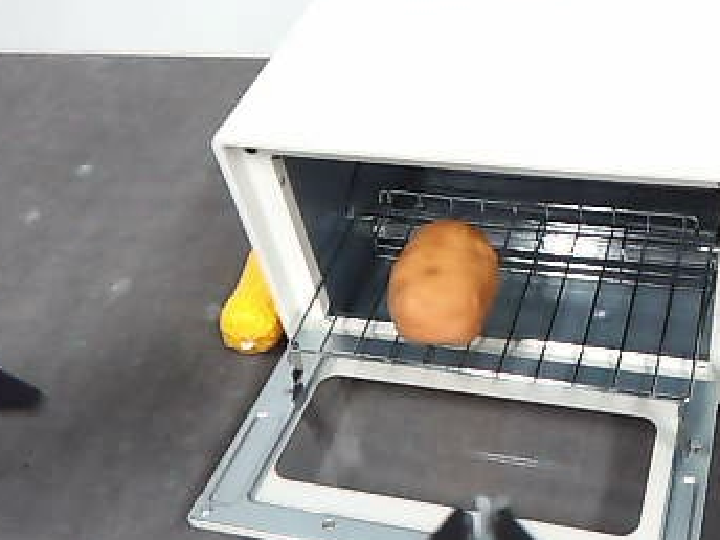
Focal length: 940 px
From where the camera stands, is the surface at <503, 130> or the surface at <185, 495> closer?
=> The surface at <503, 130>.
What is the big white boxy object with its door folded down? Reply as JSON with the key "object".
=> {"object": "toaster oven"}
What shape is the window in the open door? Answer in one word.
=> Rectangular
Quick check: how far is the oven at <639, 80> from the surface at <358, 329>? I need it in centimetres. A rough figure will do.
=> 24cm.
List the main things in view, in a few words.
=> Toaster oven, potato-like item, yellow squash-like item
